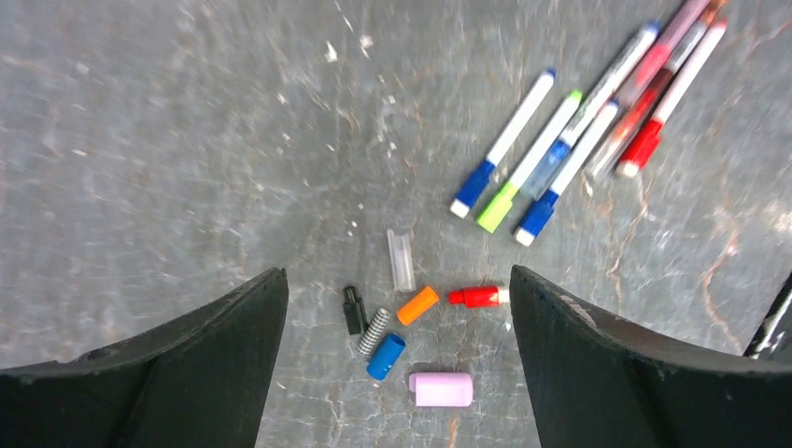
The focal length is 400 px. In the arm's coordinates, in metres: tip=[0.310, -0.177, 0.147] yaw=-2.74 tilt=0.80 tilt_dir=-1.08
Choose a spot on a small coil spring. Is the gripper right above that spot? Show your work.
Small coil spring: at (374, 329)
Going straight down, the gripper lands at: (415, 234)
Gap right in the image ≈ -0.029 m
Gap up in the image ≈ -0.066 m
Image right, in the arm's axes = (cos(yaw), sin(yaw)) = (cos(-2.74), sin(-2.74)) = (-0.920, -0.391)
Image up, in the arm's axes = (-sin(yaw), cos(yaw)) = (0.391, -0.920)
Move = gap right × image right + gap up × image up = -0.029 × (-0.920, -0.391) + (-0.066) × (0.391, -0.920) = (0.001, 0.072) m
New position = tip + move = (0.310, -0.177) + (0.001, 0.072) = (0.311, -0.105) m
Distance to move = √(0.001² + 0.072²) = 0.072 m
Lined up (within 0.02 m)? 0.072 ≥ 0.02, so no
